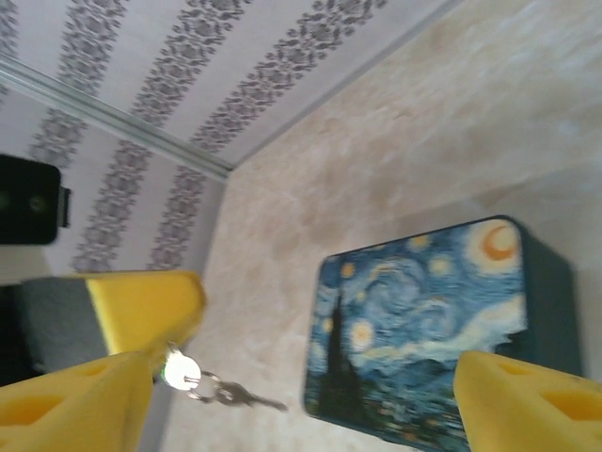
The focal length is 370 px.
Operator: The point at (313, 65) — depth?
Robot: 0.585 meters, roughly.
Operator: How far is the Starry Night box at (433, 330) from the point at (88, 326)?
Robot: 0.179 meters or so.
Operator: Is the Starry Night box at (433, 330) further back in the scene than the point at (66, 298)?
Robot: yes
Operator: What depth does the camera see the point at (90, 123) at?
Robot: It's 0.763 meters away.
